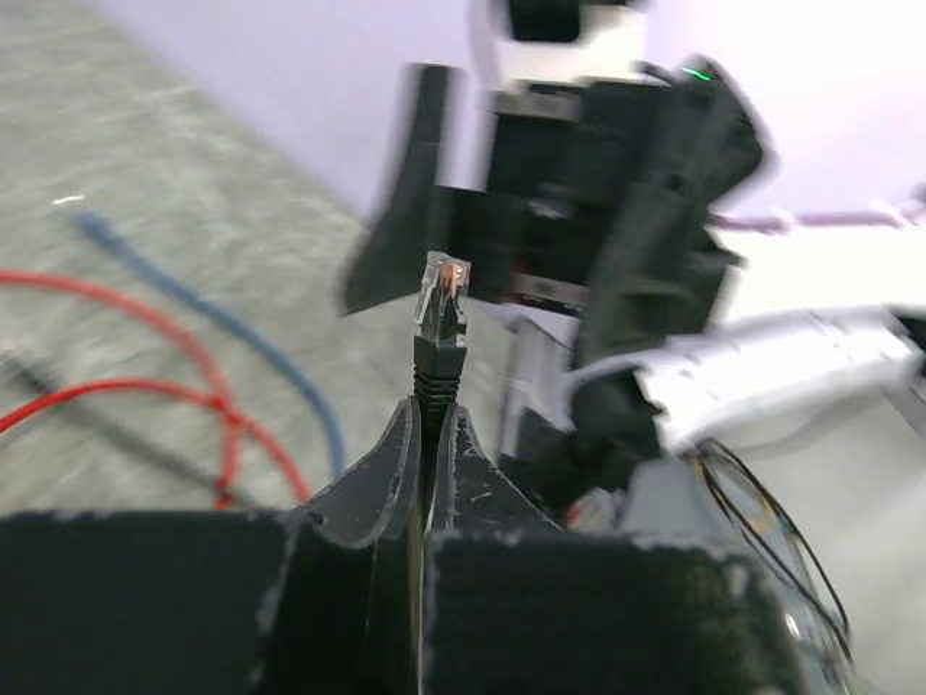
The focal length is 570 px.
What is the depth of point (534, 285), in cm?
26.4
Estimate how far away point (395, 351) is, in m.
0.56
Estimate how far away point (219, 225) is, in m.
0.52
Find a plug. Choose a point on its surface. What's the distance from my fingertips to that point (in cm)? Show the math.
Where the fingertips would meet: at (438, 418), depth ≈ 14.9 cm
Plug: at (442, 296), depth ≈ 14.0 cm
Forward = object depth − fingertip depth = 14.0 − 14.9 = -0.9 cm
Right of the fingertips ≈ 0.1 cm
Down from the fingertips ≈ -3.1 cm
Total distance = √(forward² + right² + down²) = √((-0.9)² + 0.1² + (-3.1)²) = 3.2 cm
